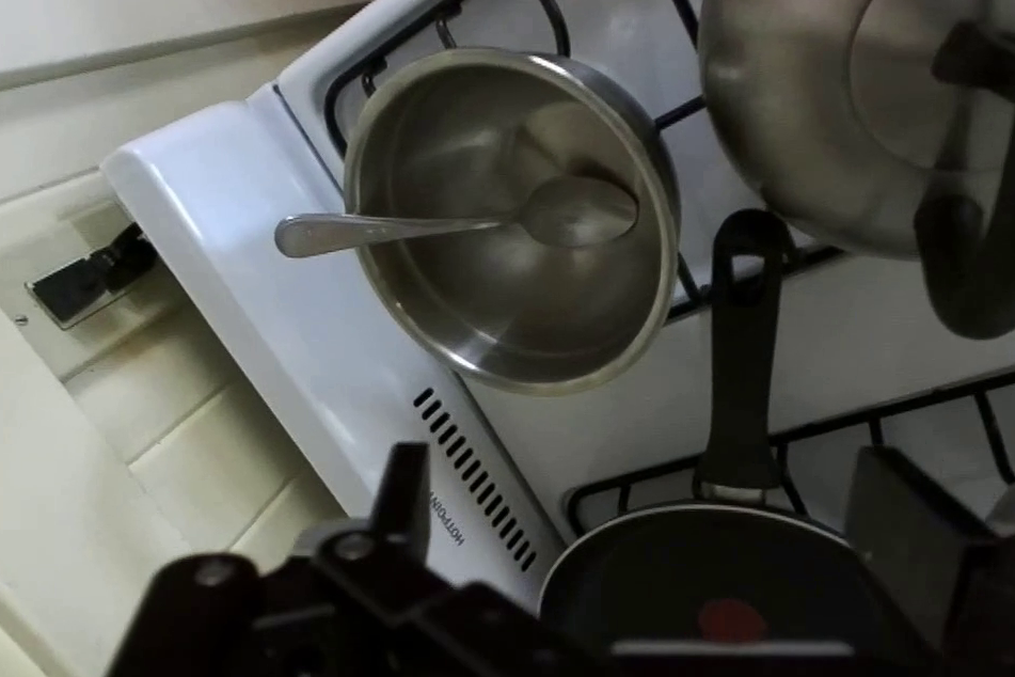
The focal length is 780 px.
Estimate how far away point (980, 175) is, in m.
0.27
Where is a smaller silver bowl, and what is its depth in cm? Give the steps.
Location: (536, 352)
Edges: (499, 388), (520, 53)
Apparent size = √((520 − 499)² + (388 − 53)²) = 336 px
True size ≈ 16.2 cm
Distance from the camera = focal length × true size / apparent size = 780 × 16.2 / 336 = 37.6 cm
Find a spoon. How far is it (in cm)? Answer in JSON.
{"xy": [583, 211], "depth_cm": 43.0}
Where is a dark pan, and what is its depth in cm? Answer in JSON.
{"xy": [652, 565], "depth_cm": 52.0}
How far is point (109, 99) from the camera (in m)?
0.56
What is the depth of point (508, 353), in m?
0.42
